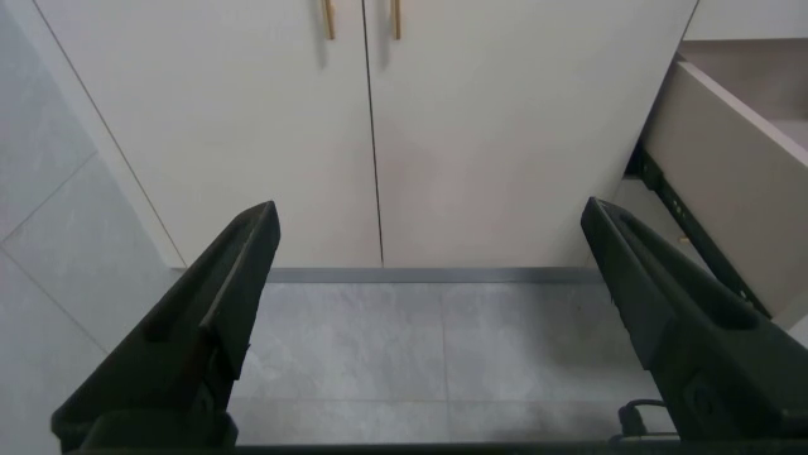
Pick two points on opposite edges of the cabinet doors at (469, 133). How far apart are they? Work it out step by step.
Physical span ≈ 40.3 cm
Edges: (374, 133), (639, 133)
Apparent span = 639 − 374 = 265 px
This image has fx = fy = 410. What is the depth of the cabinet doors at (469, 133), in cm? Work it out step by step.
Distance from the camera = focal length × physical span ÷ apparent span = 410 × 40.3 ÷ 265 = 62.4 cm
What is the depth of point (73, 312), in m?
0.607
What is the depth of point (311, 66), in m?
0.546
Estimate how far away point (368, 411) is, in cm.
75.5
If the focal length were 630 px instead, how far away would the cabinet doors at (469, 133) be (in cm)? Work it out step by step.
Distance from the camera = focal length × physical span ÷ apparent span = 630 × 40.3 ÷ 265 = 95.8 cm
